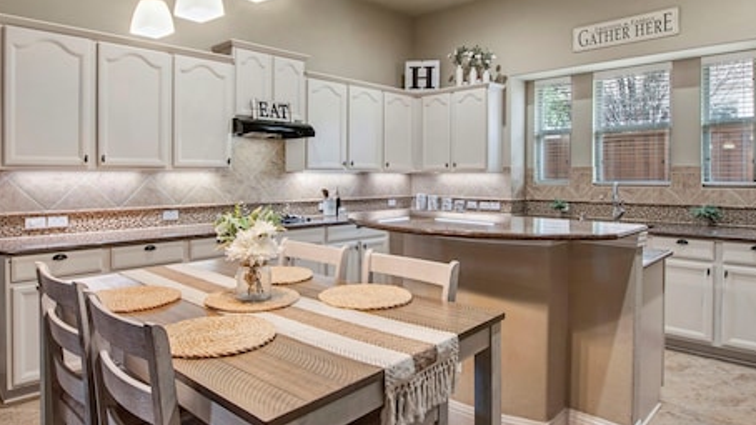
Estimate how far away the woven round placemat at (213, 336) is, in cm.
145.2
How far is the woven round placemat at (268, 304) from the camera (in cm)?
181.7
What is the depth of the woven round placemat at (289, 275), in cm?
225.2
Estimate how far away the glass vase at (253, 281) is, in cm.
183.6
